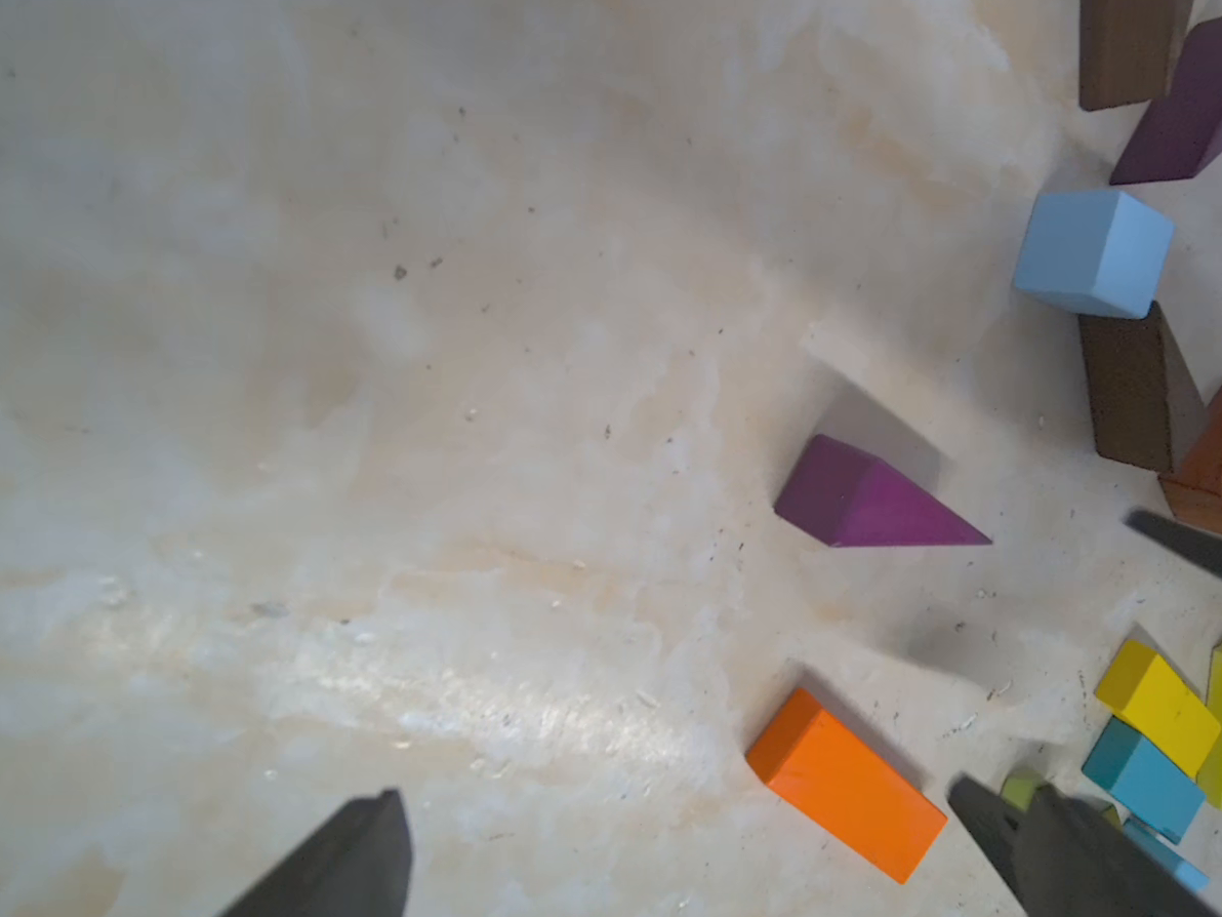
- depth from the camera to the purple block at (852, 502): 188 mm
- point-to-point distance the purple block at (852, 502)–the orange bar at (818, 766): 87 mm
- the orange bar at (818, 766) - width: 27 mm
